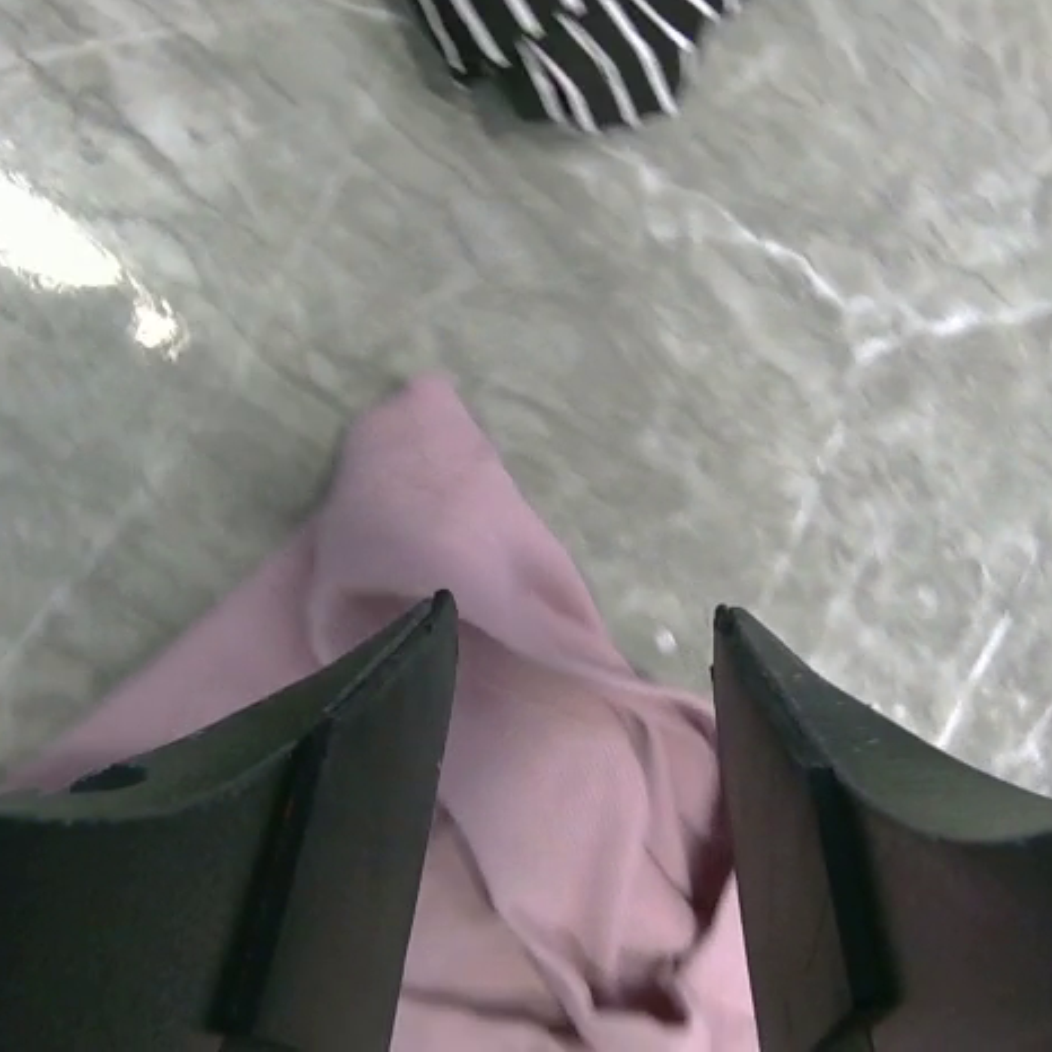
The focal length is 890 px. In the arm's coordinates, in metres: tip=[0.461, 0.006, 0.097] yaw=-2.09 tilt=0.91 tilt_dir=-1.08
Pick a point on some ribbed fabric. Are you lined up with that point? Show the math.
Ribbed fabric: at (583, 46)
Going straight down, the gripper lands at: (416, 548)
Gap right in the image: about 0.029 m
Gap up in the image: about 0.111 m
Image right, in the arm's axes = (cos(yaw), sin(yaw)) = (cos(-2.09), sin(-2.09)) = (-0.496, -0.868)
Image up, in the arm's axes = (-sin(yaw), cos(yaw)) = (0.868, -0.496)
Move = gap right * image right + gap up * image up = 0.029 * (-0.496, -0.868) + 0.111 * (0.868, -0.496) = (0.082, -0.080) m
New position = tip + move = (0.461, 0.006) + (0.082, -0.080) = (0.543, -0.074) m
Length of the move = sqrt(0.082^2 + (-0.080)^2) = 0.115 m
Lined up (within 0.02 m)? 0.115 >= 0.02, so no
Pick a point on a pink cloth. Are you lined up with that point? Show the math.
Pink cloth: at (579, 917)
Going straight down, the gripper lands at: (416, 548)
Gap right in the image: about 0.053 m
Gap up in the image: about -0.122 m
Image right, in the arm's axes = (cos(yaw), sin(yaw)) = (cos(-2.09), sin(-2.09)) = (-0.496, -0.868)
Image up, in the arm's axes = (-sin(yaw), cos(yaw)) = (0.868, -0.496)
Move = gap right * image right + gap up * image up = 0.053 * (-0.496, -0.868) + (-0.122) * (0.868, -0.496) = (-0.132, 0.015) m
New position = tip + move = (0.461, 0.006) + (-0.132, 0.015) = (0.329, 0.021) m
Length of the move = sqrt((-0.132)^2 + 0.015^2) = 0.133 m
Lined up (within 0.02 m)? 0.133 >= 0.02, so no
